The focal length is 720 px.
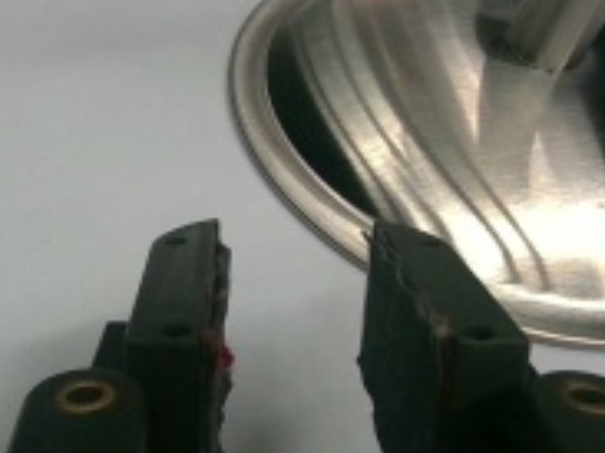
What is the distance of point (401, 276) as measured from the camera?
0.295 ft

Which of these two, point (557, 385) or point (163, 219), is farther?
point (163, 219)

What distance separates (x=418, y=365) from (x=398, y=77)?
12.1 centimetres

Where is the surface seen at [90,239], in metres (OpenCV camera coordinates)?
(-0.043, 0.003, 0.144)

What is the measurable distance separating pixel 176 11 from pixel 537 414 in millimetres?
164

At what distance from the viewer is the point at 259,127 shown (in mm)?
171

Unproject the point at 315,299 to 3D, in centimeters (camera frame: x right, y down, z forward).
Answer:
(0.2, 1.5, 14.5)

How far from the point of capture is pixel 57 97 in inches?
6.70

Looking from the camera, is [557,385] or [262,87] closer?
[557,385]

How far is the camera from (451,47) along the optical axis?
19.9cm

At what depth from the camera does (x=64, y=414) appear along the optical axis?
65mm

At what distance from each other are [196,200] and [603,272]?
0.089 m

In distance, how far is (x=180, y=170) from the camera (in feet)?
0.530

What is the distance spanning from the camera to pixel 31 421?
0.209ft

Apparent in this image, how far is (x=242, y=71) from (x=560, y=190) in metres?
0.081

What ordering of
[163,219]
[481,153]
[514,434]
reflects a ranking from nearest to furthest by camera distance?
[514,434] < [163,219] < [481,153]

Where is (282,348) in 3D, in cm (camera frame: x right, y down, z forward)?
(-0.4, 2.3, 13.5)

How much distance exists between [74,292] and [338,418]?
5.5 cm

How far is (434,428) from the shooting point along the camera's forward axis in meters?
0.076

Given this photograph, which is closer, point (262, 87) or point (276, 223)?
point (276, 223)

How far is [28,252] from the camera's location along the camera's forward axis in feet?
0.453

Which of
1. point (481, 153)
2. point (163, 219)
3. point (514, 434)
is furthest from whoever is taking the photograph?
point (481, 153)

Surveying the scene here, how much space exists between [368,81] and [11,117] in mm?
88
